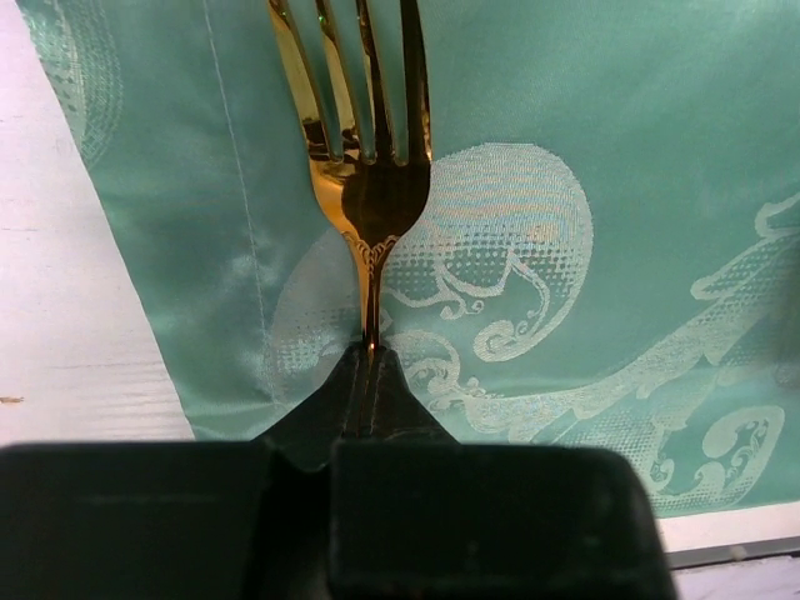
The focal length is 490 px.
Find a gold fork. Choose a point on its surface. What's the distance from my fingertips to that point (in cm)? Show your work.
Where the fingertips would meet: at (372, 360), depth: about 14.9 cm
Gold fork: at (370, 193), depth: about 10.6 cm
Ahead = object depth - fingertip depth = 10.6 - 14.9 = -4.3 cm
Right of the fingertips: about 0.1 cm
Down from the fingertips: about -4.1 cm
Total distance = sqrt(ahead^2 + right^2 + down^2) = sqrt((-4.3)^2 + 0.1^2 + (-4.1)^2) = 5.9 cm
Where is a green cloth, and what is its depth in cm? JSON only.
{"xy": [593, 280], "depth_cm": 14.1}
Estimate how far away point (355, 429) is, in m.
0.085
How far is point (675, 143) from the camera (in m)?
0.114
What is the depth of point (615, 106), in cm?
10.5
